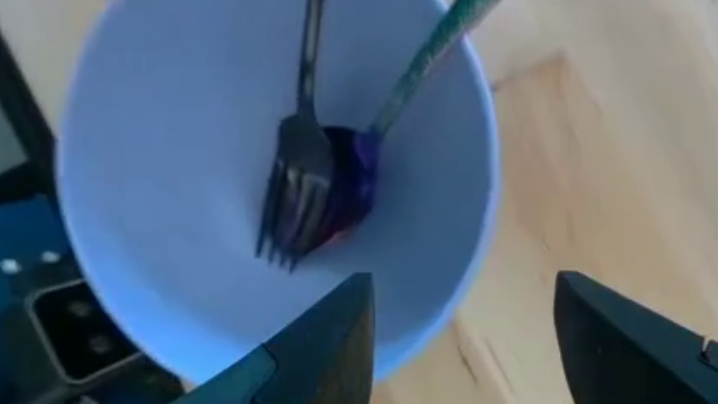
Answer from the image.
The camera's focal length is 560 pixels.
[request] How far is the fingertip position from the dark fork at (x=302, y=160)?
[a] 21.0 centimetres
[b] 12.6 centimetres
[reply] b
